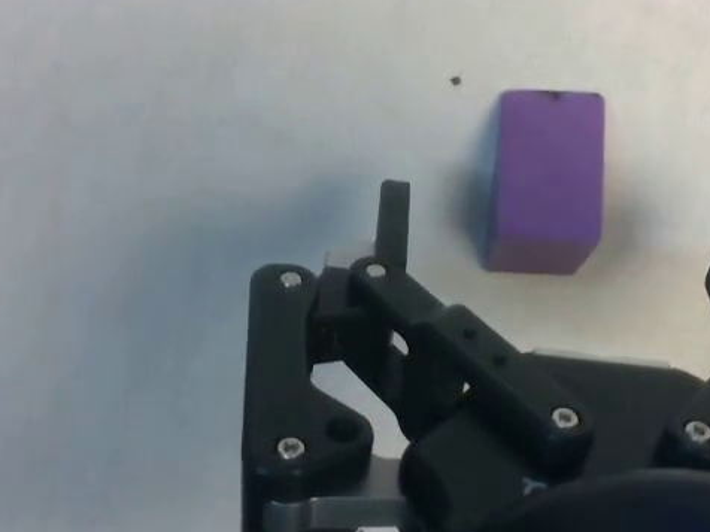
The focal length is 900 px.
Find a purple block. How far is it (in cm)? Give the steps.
Position in the image: (543, 230)
Endpoints: (542, 271), (550, 91)
Span in pixels = √((550 − 542)² + (271 − 91)²) = 180 px
Actual span ≈ 5.3 cm
Distance from the camera = focal length × actual span ÷ span in pixels = 900 × 5.3 ÷ 180 = 26.5 cm
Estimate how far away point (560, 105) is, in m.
0.251
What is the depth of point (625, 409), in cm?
14.7
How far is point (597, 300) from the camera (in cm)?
29.6
